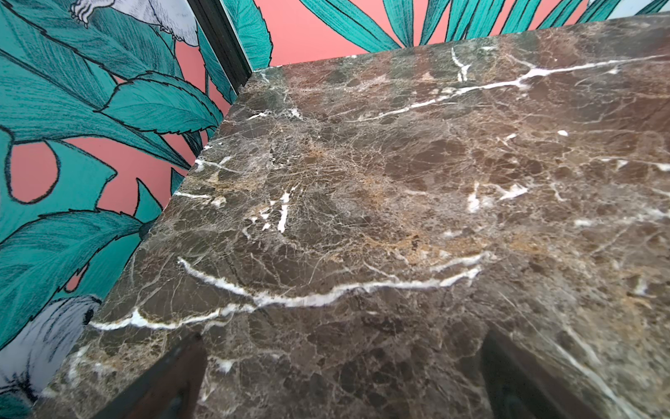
How far into the scene is the spot at (463, 214), counting from the camera? (in millimeters) Roughly is fine.
Answer: It's about 199 millimeters away.
At what distance from the camera does the spot at (468, 406) appear? (in millimeters) Roughly is fine.
Answer: I'd estimate 142 millimeters.
Which one is more distant from the lens: the spot at (314, 206) or the spot at (190, 78)?
Answer: The spot at (190, 78) is more distant.
Ranking the spot at (631, 178) and the spot at (664, 405) by distance from the camera, which comes out farther?
Answer: The spot at (631, 178) is deeper.
Estimate, in the real 3D scene, the distance from the spot at (190, 78) to the spot at (468, 406). (in millimeters) Roughly is fine.
Answer: The distance is about 443 millimeters.
Distance from camera to the spot at (337, 182): does it exceed 450 millimeters?
Answer: no
Now find how far the spot at (463, 214) is from the spot at (337, 182). (in millimeters) Roughly is fine.
Answer: Roughly 104 millimeters.
